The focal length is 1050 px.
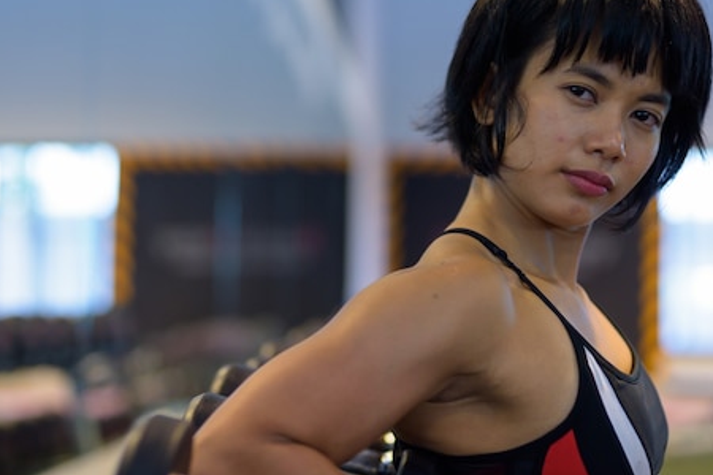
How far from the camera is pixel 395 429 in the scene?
2.74 feet

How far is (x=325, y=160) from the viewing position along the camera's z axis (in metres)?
9.08

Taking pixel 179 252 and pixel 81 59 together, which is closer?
pixel 81 59

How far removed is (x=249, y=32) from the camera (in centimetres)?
715

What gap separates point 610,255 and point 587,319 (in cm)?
799

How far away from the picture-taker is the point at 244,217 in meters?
8.65

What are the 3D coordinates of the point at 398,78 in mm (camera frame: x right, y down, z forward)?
(302, -1147, 7578)

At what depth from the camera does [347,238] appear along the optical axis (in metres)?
9.18

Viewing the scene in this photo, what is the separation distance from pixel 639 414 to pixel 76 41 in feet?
13.0

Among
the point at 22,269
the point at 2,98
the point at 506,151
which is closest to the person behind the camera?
the point at 506,151

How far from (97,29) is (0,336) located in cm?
161

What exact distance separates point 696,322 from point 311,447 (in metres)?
6.63

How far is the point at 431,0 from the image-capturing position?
487cm

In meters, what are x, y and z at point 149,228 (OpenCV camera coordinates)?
(-1.65, -0.07, 8.36)

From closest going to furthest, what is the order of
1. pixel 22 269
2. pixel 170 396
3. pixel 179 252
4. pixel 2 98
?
pixel 2 98
pixel 22 269
pixel 170 396
pixel 179 252

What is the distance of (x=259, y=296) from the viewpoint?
875 cm

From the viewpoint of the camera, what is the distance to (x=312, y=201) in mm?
9041

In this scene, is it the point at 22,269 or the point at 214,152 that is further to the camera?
the point at 214,152

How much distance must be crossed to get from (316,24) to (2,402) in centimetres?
353

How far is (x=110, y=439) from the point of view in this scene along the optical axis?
18.9ft

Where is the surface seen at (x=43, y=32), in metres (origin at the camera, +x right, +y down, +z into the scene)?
(-1.16, -0.76, 3.87)

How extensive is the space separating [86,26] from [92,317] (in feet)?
4.79

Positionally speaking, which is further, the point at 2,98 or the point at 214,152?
the point at 214,152
